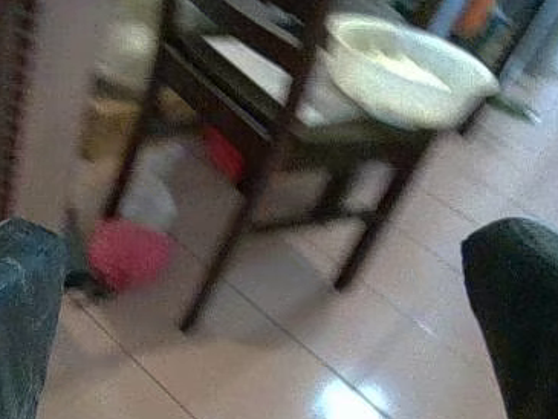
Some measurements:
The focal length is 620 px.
Quick one: depth of point x=45, y=110?
about 629 mm
Give me the range from the camera to point x=109, y=402.
about 914 mm
I'd like the distance from the camera to point x=37, y=314.
about 85 mm
From this vantage point, how far off is point x=526, y=282?
about 86 mm
